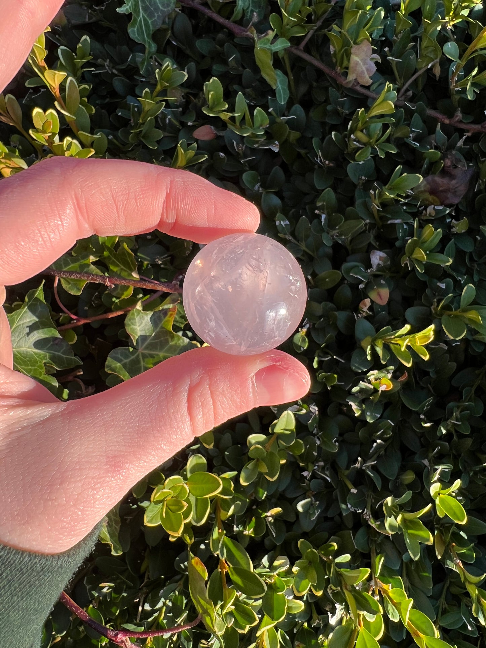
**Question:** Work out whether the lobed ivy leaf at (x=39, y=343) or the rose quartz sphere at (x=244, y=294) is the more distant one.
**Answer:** lobed ivy leaf

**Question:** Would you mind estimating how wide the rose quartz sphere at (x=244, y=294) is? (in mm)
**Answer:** 30

